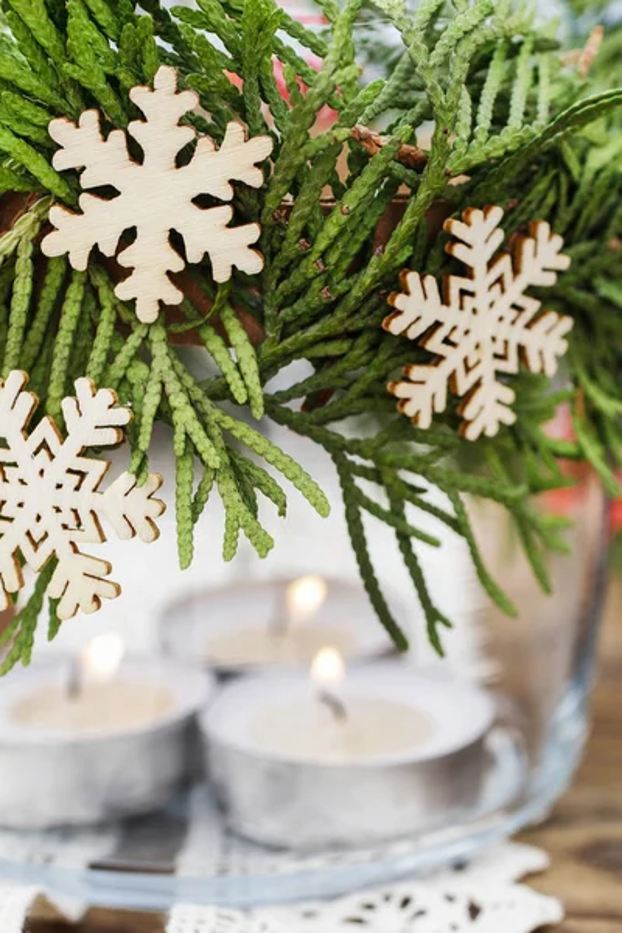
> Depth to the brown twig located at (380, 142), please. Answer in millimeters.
188
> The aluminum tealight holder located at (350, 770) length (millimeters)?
40
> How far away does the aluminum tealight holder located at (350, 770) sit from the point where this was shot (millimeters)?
231
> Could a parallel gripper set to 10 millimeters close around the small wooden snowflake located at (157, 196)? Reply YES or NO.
NO.
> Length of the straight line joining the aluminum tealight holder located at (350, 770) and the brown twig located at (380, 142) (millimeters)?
90
